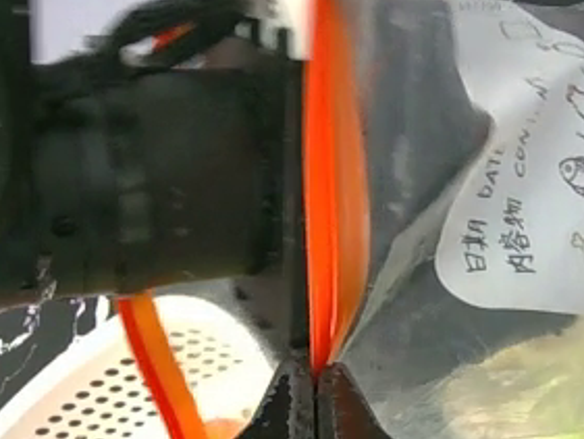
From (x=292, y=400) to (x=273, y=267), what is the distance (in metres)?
0.087

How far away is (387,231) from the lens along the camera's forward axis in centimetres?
17.3

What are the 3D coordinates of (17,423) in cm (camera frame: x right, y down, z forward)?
(-14.3, 10.7, 42.5)

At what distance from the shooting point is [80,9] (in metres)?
0.566

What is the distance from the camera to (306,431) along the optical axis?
0.106 metres

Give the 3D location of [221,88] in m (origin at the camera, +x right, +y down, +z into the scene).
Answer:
(-0.017, -0.031, 0.199)

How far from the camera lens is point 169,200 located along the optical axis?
191 millimetres

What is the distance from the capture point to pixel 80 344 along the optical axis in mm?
409

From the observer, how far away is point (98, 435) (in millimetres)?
454

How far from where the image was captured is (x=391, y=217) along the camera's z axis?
0.572ft

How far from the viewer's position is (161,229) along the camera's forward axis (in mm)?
192

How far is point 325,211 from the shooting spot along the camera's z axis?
14.8 centimetres

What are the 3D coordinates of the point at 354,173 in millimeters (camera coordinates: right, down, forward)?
(12, -8, 153)
